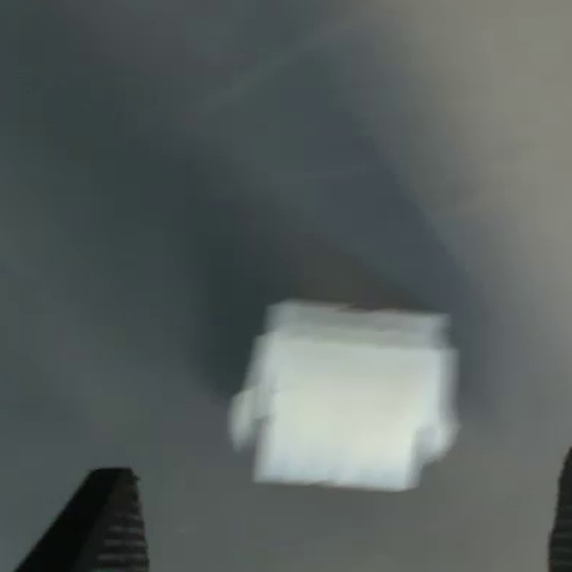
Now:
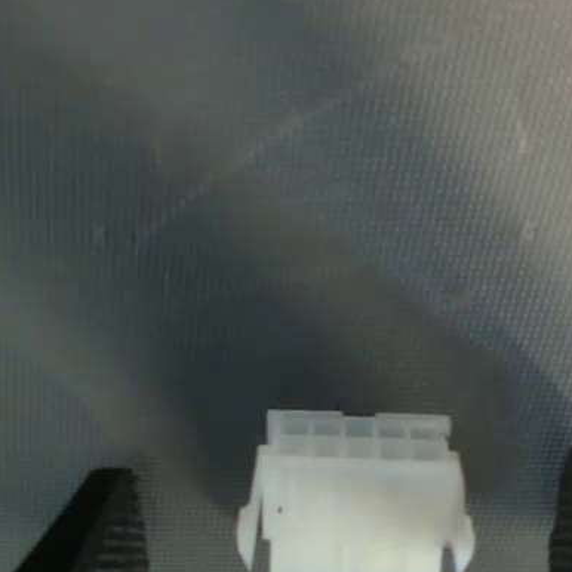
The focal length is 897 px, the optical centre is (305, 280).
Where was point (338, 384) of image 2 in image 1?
[334, 281]
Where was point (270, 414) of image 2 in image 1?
[270, 308]
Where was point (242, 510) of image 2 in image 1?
[235, 397]
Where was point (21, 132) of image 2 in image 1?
[69, 18]
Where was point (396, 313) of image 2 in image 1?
[392, 216]
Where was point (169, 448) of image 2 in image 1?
[175, 332]
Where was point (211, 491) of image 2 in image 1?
[209, 375]
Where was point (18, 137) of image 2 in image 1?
[66, 22]
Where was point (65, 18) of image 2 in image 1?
out of view
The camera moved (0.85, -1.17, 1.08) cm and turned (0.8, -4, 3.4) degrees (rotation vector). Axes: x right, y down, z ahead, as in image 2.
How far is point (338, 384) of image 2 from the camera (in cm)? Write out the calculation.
In image 1: (334, 281)
Lens distortion: small
Corrected for the turn = (334, 281) rotated by (-0.8, 4, -3.4) degrees = (397, 290)
Disparity in y = 290 - 384 = -94 px
Pixels from centre = 290 - 280 = 10 px
Depth = (focal length * move down - pixels from centre * move ahead) / disparity = (897 * (-1.17) - 10 * 1.08) / (-94) = (-1049.49 - 10.8) / (-94) = -1060.29 / (-94) = 11.3 cm
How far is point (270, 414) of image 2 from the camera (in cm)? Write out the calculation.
In image 1: (270, 308)
Lens distortion: small
Corrected for the turn = (270, 308) rotated by (-0.8, 4, -3.4) degrees = (335, 321)
Disparity in y = 321 - 414 = -93 px
Pixels from centre = 321 - 280 = 41 px
Depth = (focal length * move down - pixels from centre * move ahead) / disparity = (897 * (-1.17) - 41 * 1.08) / (-93) = (-1049.49 - 44.28) / (-93) = -1093.77 / (-93) = 11.8 cm
